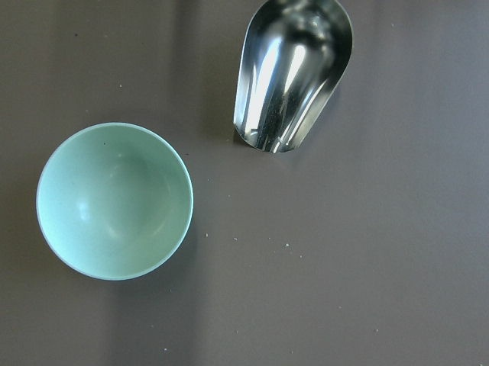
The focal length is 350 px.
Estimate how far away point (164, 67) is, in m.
0.36
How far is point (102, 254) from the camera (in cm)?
33.2
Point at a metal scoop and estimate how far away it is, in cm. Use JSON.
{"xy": [298, 46], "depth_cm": 33.4}
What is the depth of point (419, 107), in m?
0.35
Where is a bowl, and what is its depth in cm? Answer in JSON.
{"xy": [114, 202], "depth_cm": 35.3}
